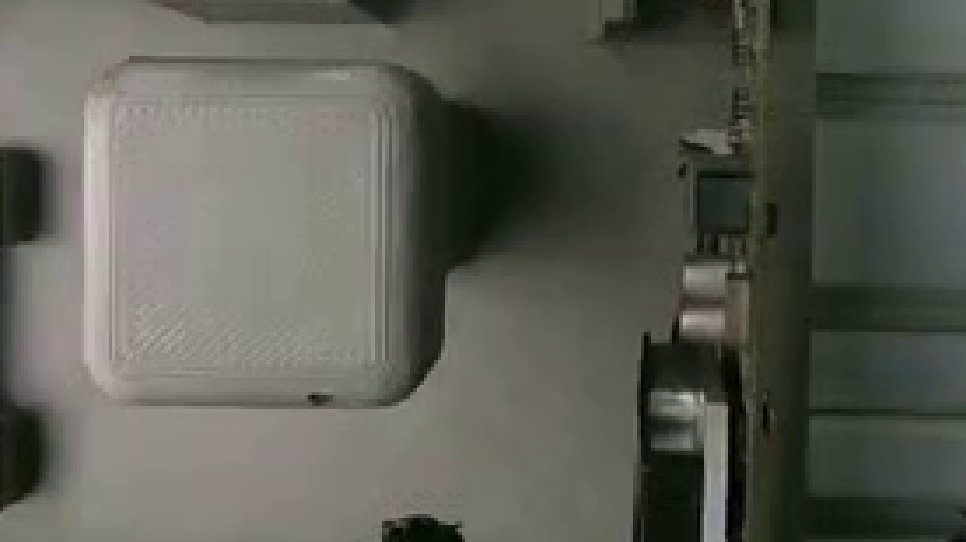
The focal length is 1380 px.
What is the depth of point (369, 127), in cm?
11.3
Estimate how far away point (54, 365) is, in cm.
25.1
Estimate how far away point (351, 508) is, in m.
0.254
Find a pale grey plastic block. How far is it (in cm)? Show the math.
Position in the image: (264, 204)
Edges: (267, 403), (272, 64)
Size in the image = √((272 − 267)² + (403 − 64)²) = 339 px
Actual size ≈ 2.8 cm
Depth = focal length × actual size ÷ size in the image = 1380 × 2.8 ÷ 339 = 11.4 cm
